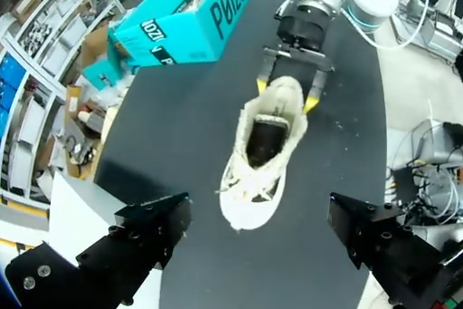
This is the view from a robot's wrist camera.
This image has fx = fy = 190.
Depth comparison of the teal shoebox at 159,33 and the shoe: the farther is the teal shoebox.
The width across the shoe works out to 0.073 metres.
